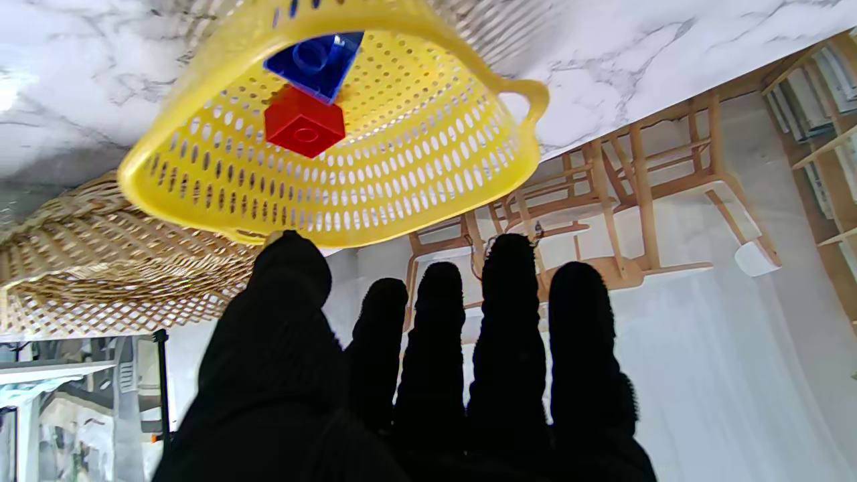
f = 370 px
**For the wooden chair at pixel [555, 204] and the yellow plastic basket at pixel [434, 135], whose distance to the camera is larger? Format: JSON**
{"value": "wooden chair"}

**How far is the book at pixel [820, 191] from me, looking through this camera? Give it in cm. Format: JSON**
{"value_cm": 50.7}

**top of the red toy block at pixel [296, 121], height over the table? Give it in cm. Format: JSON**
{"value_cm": 2.5}

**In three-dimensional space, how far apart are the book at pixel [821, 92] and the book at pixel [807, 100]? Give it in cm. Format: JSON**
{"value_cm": 1.9}

